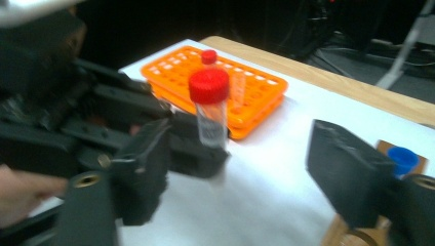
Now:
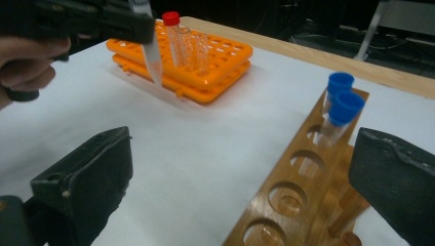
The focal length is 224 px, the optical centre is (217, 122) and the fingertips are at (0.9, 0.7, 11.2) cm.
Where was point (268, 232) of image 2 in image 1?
out of view
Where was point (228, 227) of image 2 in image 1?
out of view
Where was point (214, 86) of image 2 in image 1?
[249, 123]
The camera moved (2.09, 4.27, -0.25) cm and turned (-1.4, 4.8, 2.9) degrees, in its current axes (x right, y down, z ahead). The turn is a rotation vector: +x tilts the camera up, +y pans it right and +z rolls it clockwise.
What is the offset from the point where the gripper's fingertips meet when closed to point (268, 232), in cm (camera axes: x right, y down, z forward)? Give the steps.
In image 1: out of view, so can't triangulate
Estimated depth ≈ 12.4 cm
Right of the camera = (x - centre x) · depth / focal length = (268 - 217) · 12.4 / 224 = 2.8 cm
Down from the camera = (y - centre y) · depth / focal length = (232 - 122) · 12.4 / 224 = 6.1 cm
Offset = (right, down, depth) - fingertips = (2.8, 6.1, 12.4) - (0.9, 0.7, 11.2) = (1.9, 5.4, 1.2) cm
If I closed now, would that point be between the fingertips? no
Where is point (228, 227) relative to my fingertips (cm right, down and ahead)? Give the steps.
In image 1: out of view, so can't triangulate
Estimated depth ≈ 20.6 cm
Right of the camera = (x - centre x) · depth / focal length = (228 - 217) · 20.6 / 224 = 1.0 cm
Down from the camera = (y - centre y) · depth / focal length = (227 - 122) · 20.6 / 224 = 9.7 cm
Offset = (right, down, depth) - fingertips = (1.0, 9.7, 20.6) - (0.9, 0.7, 11.2) = (0.1, 9.0, 9.4) cm
If I closed now, would that point be between the fingertips? no
